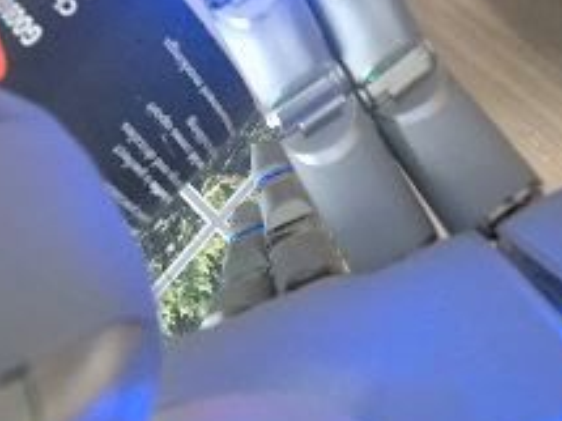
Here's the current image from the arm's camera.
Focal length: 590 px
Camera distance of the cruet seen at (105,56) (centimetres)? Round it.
Estimated at 12cm.
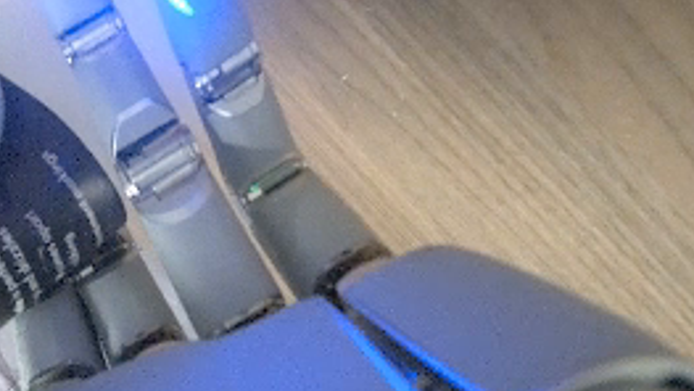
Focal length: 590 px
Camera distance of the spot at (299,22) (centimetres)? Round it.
Estimated at 23cm.
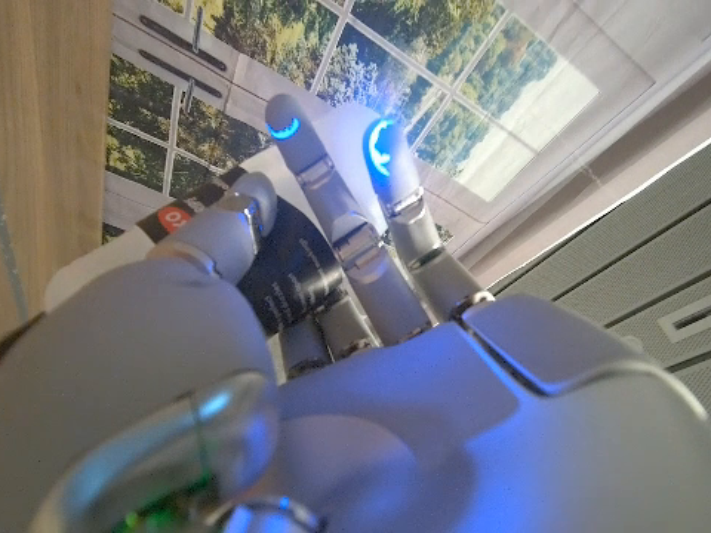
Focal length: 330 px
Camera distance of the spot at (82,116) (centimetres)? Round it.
Estimated at 50cm.
